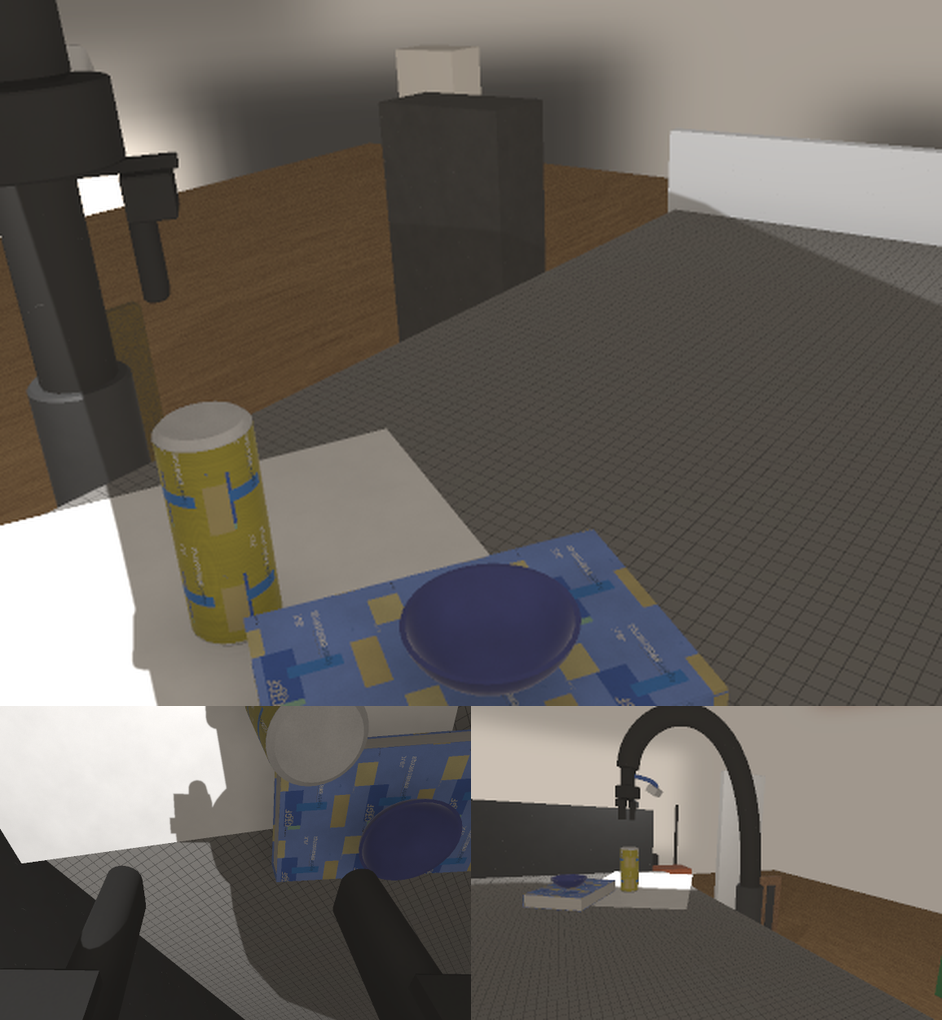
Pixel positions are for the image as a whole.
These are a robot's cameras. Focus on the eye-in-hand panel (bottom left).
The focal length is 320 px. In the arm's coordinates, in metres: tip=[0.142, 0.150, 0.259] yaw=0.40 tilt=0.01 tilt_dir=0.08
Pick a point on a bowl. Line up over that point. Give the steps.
Bowl: at (410, 838)
Spot straight below the gripper: (221, 728)
Gap right in the picture ≈ 0.187 m
Gap up in the picture ≈ -0.094 m
Picture right, in the arm's axes = (cos(yaw), sin(yaw)) = (cos(0.40), sin(0.40)) = (0.921, 0.389)
Picture up, in the arm's axes = (-sin(yaw), cos(yaw)) = (-0.389, 0.921)
Move = gap right · picture right + gap up · picture up = 0.187 · (0.921, 0.389) + (-0.094) · (-0.389, 0.921) = (0.209, -0.014) m
Target = tip + move = (0.142, 0.150) + (0.209, -0.014) = (0.351, 0.136) m
Length of the move = √(0.209² + (-0.014)²) = 0.209 m
Lined up before moving (within 0.02 m)? 0.209 ≥ 0.02, so no
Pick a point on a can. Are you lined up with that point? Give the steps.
Can: at (305, 724)
Spot straight below the gripper: (221, 728)
Gap right in the picture ≈ 0.036 m
Gap up in the picture ≈ 0.037 m
Picture right, in the arm's axes = (cos(yaw), sin(yaw)) = (cos(0.40), sin(0.40)) = (0.921, 0.389)
Picture up, in the arm's axes = (-sin(yaw), cos(yaw)) = (-0.389, 0.921)
Move = gap right · picture right + gap up · picture up = 0.036 · (0.921, 0.389) + 0.037 · (-0.389, 0.921) = (0.019, 0.048) m
Target = tip + move = (0.142, 0.150) + (0.019, 0.048) = (0.161, 0.198) m
Length of the move = √(0.019² + 0.048²) = 0.052 m
Lined up (within 0.02 m)? 0.052 ≥ 0.02, so no
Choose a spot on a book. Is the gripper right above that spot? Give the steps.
Book: at (363, 792)
Spot straight below the gripper: (221, 728)
Gap right in the picture ≈ 0.130 m
Gap up in the picture ≈ -0.047 m
Picture right, in the arm's axes = (cos(yaw), sin(yaw)) = (cos(0.40), sin(0.40)) = (0.921, 0.389)
Picture up, in the arm's axes = (-sin(yaw), cos(yaw)) = (-0.389, 0.921)
Move = gap right · picture right + gap up · picture up = 0.130 · (0.921, 0.389) + (-0.047) · (-0.389, 0.921) = (0.138, 0.007) m
Target = tip + move = (0.142, 0.150) + (0.138, 0.007) = (0.280, 0.157) m
Length of the move = √(0.138² + 0.007²) = 0.138 m
Lined up (within 0.02 m)? 0.138 ≥ 0.02, so no
